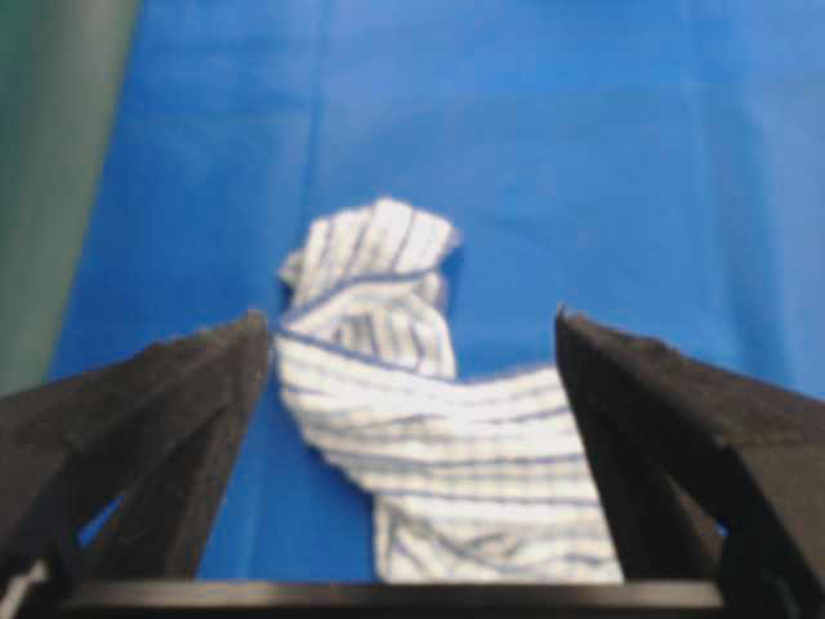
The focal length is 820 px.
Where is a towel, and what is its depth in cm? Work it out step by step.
Location: (426, 440)
Opposite edges: (340, 470), (523, 370)
Apparent span = √((523 - 340)² + (470 - 370)²) = 209 px
Physical span ≈ 12.3 cm
Depth = focal length · physical span / apparent span = 820 · 12.3 / 209 = 48.3 cm
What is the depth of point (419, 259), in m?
0.520
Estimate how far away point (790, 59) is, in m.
0.575
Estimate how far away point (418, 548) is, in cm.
44.7
